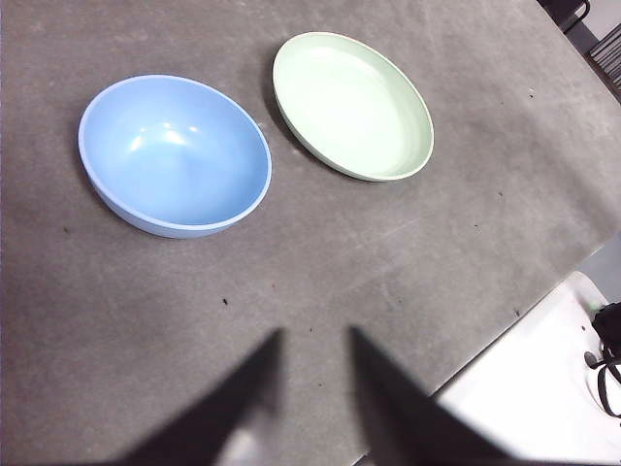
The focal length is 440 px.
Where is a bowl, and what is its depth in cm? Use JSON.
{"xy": [176, 156], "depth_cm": 37.0}
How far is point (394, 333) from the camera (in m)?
0.401
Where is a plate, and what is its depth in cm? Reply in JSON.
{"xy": [351, 106], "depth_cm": 51.1}
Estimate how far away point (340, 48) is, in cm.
52.8
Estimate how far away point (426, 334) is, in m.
0.416
